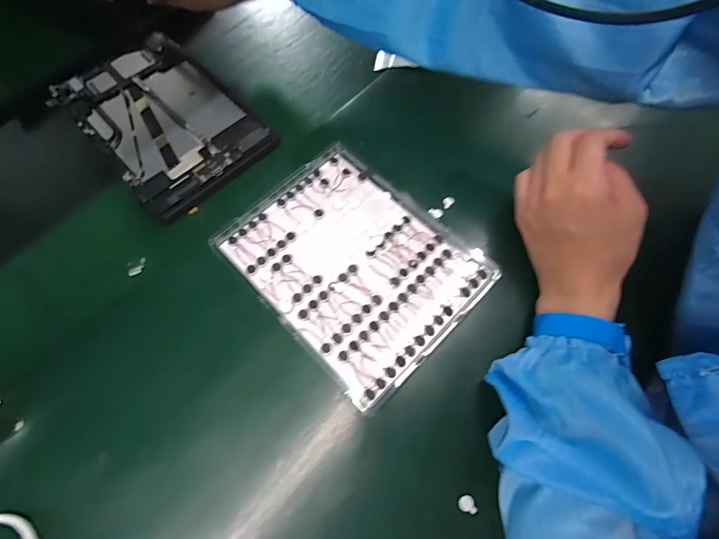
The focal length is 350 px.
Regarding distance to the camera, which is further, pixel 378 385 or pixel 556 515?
pixel 378 385

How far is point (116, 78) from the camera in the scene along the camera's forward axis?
421 mm

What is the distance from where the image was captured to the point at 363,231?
33.1 centimetres

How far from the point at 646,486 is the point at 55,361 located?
0.43 meters

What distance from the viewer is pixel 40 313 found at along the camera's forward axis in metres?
0.31

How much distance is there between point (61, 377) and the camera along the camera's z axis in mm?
295

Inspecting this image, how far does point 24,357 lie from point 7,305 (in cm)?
5.8

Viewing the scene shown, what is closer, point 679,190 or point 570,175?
point 570,175

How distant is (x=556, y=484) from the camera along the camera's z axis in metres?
0.21

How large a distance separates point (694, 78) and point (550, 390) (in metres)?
0.25

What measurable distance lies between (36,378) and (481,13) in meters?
0.48

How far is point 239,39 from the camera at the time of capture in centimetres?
45.2

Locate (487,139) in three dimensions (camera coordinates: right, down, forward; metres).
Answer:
(0.149, -0.151, 0.409)

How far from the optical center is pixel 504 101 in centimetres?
39.0

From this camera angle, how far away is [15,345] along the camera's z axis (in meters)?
0.30

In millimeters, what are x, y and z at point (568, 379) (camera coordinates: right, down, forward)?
(135, 71, 226)

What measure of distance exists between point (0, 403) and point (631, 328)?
578mm

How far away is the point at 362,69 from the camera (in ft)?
1.44

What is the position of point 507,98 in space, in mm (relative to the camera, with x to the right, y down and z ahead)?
(164, -189, 389)

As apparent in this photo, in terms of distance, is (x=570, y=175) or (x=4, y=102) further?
(x=4, y=102)

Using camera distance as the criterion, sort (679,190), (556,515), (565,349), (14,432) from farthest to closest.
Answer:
(679,190), (14,432), (565,349), (556,515)

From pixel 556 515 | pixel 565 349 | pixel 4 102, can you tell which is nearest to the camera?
pixel 556 515

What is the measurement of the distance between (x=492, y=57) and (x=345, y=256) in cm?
22.3
